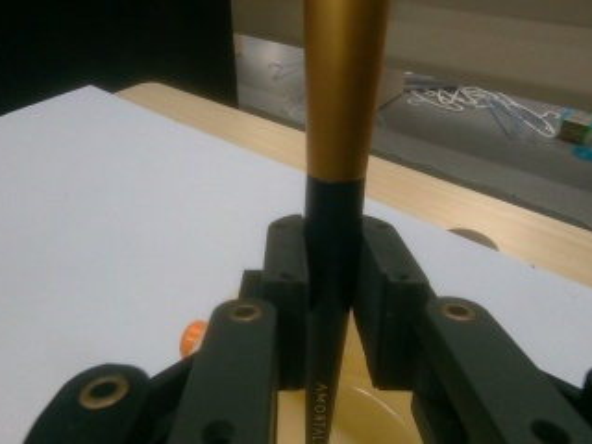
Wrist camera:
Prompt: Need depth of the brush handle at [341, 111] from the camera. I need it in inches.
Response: 2.9in

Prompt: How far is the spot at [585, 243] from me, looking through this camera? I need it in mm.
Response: 346mm

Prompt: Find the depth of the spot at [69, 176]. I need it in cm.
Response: 39.0cm

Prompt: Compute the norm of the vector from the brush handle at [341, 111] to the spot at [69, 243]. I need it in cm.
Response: 30.9cm

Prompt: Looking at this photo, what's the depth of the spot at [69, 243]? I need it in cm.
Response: 31.6cm

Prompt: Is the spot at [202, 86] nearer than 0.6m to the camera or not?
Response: no

